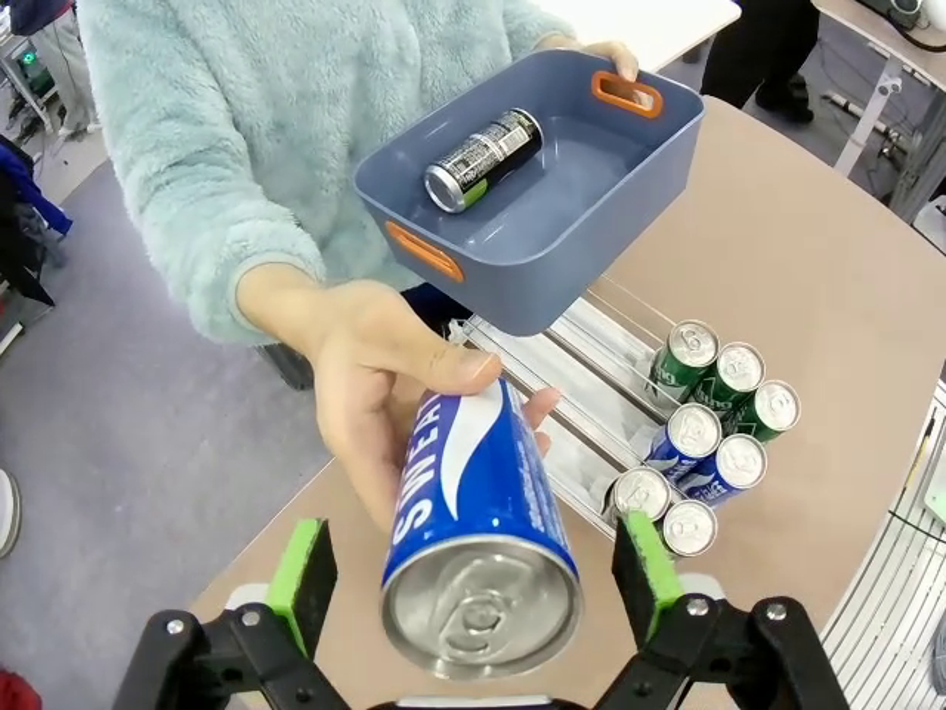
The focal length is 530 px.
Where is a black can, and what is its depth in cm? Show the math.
Location: (458, 178)
Edge pixels: (468, 137), (499, 181)
Apparent span = √((499 − 468)² + (181 − 137)²) = 54 px
Real span ≈ 4.9 cm
Distance from the camera = focal length × real span ÷ apparent span = 530 × 4.9 ÷ 54 = 48.1 cm
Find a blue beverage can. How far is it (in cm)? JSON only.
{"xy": [481, 590], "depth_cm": 13.9}
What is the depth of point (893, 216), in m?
0.703
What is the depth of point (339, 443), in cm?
24.2
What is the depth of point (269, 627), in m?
0.095
